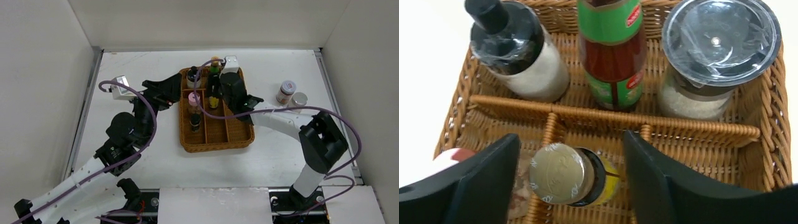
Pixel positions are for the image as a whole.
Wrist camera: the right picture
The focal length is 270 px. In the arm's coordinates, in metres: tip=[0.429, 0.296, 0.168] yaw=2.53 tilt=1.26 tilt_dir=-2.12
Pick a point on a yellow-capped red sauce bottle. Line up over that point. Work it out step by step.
Yellow-capped red sauce bottle: pixel (609, 26)
Where the gripper would land: (602, 171)
Offset right in the image ≈ 0.026 m
Offset up in the image ≈ 0.061 m
Image right, in the arm's axes = (cos(yaw), sin(yaw)) = (cos(2.53), sin(2.53)) = (-0.819, 0.574)
Image up, in the arm's axes = (-sin(yaw), cos(yaw)) = (-0.574, -0.819)
Move = offset right × image right + offset up × image up = 0.026 × (-0.819, 0.574) + 0.061 × (-0.574, -0.819) = (-0.056, -0.035) m
Goal = tip + move = (0.429, 0.296) + (-0.056, -0.035) = (0.373, 0.261) m
Distance to move = √((-0.056)² + (-0.035)²) = 0.066 m
Lined up before moving (within 0.02 m)? 0.066 ≥ 0.02, so no
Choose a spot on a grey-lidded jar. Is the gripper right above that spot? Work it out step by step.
Grey-lidded jar: pixel (719, 39)
Where the gripper would land: (602, 171)
Offset right in the image ≈ 0.086 m
Offset up in the image ≈ 0.051 m
Image right, in the arm's axes = (cos(yaw), sin(yaw)) = (cos(2.53), sin(2.53)) = (-0.819, 0.574)
Image up, in the arm's axes = (-sin(yaw), cos(yaw)) = (-0.574, -0.819)
Move = offset right × image right + offset up × image up = 0.086 × (-0.819, 0.574) + 0.051 × (-0.574, -0.819) = (-0.100, 0.008) m
Goal = tip + move = (0.429, 0.296) + (-0.100, 0.008) = (0.329, 0.304) m
Distance to move = √((-0.100)² + 0.008²) = 0.100 m
Lined up (within 0.02 m)? 0.100 ≥ 0.02, so no
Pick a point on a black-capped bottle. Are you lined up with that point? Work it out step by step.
Black-capped bottle: pixel (507, 47)
Where the gripper would land: (602, 171)
Offset right in the image ≈ -0.054 m
Offset up in the image ≈ 0.077 m
Image right, in the arm's axes = (cos(yaw), sin(yaw)) = (cos(2.53), sin(2.53)) = (-0.819, 0.574)
Image up, in the arm's axes = (-sin(yaw), cos(yaw)) = (-0.574, -0.819)
Move = offset right × image right + offset up × image up = -0.054 × (-0.819, 0.574) + 0.077 × (-0.574, -0.819) = (0.000, -0.094) m
Goal = tip + move = (0.429, 0.296) + (0.000, -0.094) = (0.429, 0.202) m
Distance to move = √(0.000² + (-0.094)²) = 0.094 m
Lined up (within 0.02 m)? 0.094 ≥ 0.02, so no
